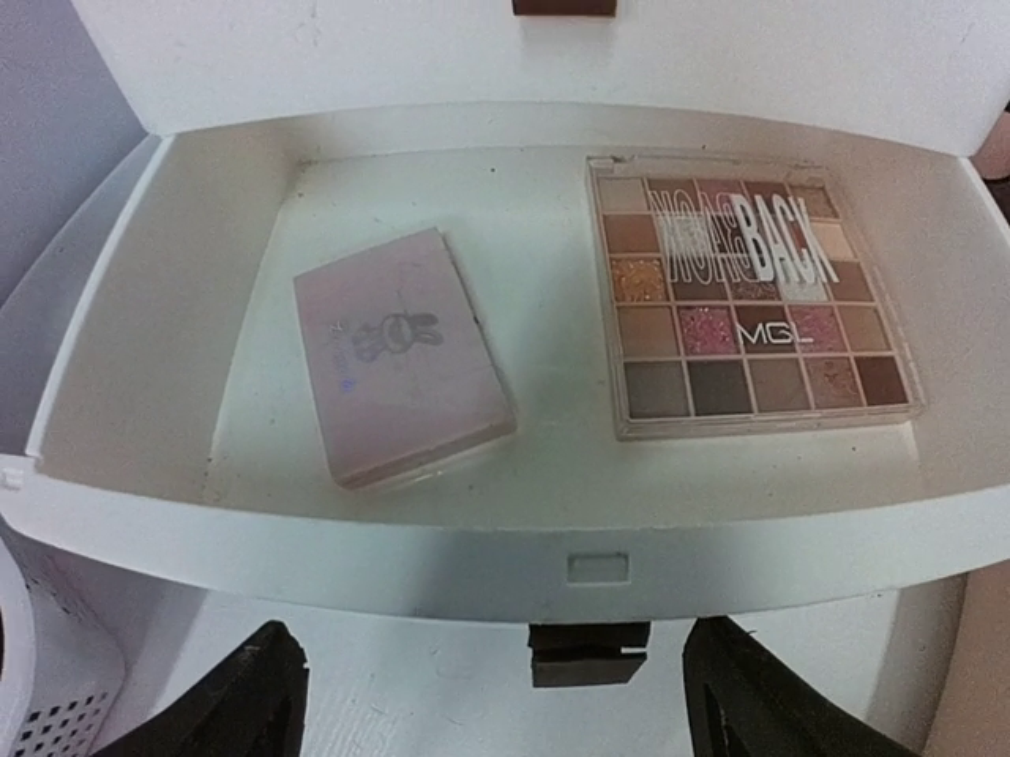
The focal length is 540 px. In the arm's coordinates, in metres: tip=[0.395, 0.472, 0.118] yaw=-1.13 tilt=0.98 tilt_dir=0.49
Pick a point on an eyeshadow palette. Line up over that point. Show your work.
Eyeshadow palette: at (742, 292)
Going straight down, the gripper lands at: (497, 650)
Gap right in the picture ≈ 0.077 m
Gap up in the picture ≈ 0.098 m
Picture right, in the arm's axes = (cos(yaw), sin(yaw)) = (cos(-1.13), sin(-1.13)) = (0.427, -0.904)
Picture up, in the arm's axes = (-sin(yaw), cos(yaw)) = (0.904, 0.427)
Move = gap right · picture right + gap up · picture up = 0.077 · (0.427, -0.904) + 0.098 · (0.904, 0.427) = (0.121, -0.028) m
New position = tip + move = (0.395, 0.472) + (0.121, -0.028) = (0.516, 0.444) m
Distance to move = √(0.121² + (-0.028)²) = 0.124 m
Already lined up (within 0.02 m)? 0.124 ≥ 0.02, so no
